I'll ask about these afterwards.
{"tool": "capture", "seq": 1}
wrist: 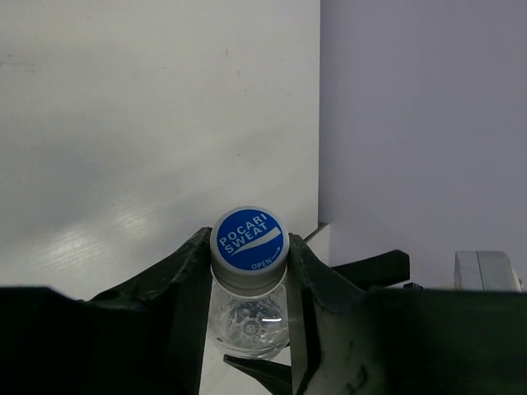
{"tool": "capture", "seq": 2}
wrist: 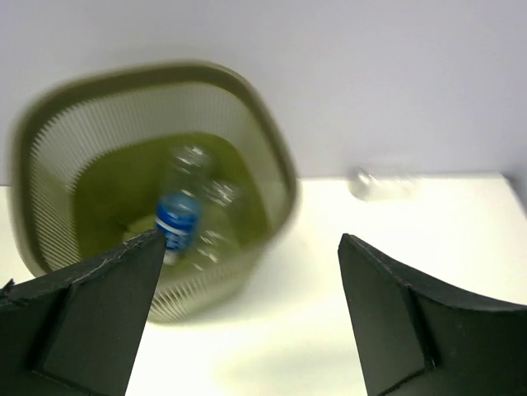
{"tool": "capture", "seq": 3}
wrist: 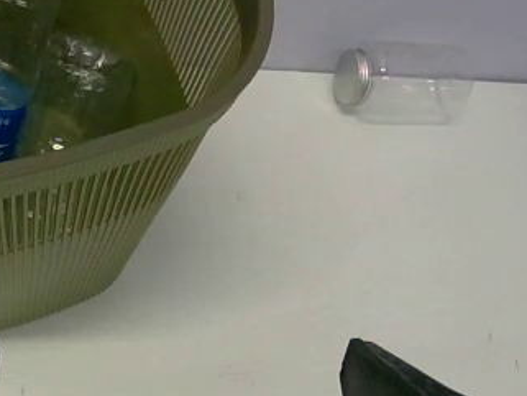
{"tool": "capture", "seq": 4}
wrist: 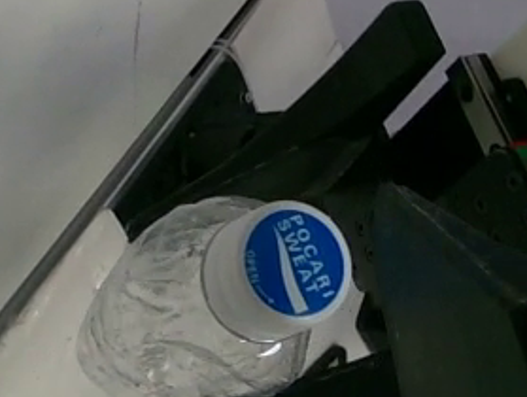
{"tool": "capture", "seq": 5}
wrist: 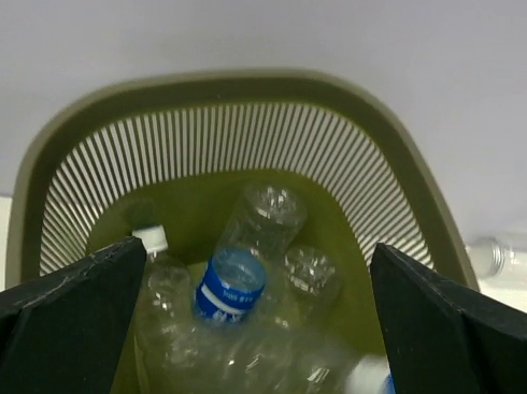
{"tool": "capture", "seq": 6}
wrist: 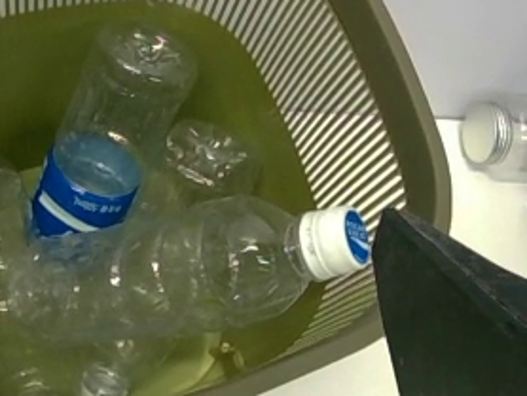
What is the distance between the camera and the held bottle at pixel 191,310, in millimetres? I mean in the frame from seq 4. 199 mm.
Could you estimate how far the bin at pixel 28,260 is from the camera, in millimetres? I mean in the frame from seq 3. 336 mm.
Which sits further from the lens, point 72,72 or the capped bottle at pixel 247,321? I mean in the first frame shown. Point 72,72.
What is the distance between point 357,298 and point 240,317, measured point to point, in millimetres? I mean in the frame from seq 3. 116 mm.
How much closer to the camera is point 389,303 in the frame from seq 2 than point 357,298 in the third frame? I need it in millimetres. 511 mm.
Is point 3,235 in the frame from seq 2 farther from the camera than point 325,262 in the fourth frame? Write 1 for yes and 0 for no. 1
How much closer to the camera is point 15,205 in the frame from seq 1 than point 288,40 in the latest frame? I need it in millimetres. 104 mm.
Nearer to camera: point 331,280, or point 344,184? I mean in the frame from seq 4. Point 331,280.
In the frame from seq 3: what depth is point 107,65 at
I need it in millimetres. 433 mm.
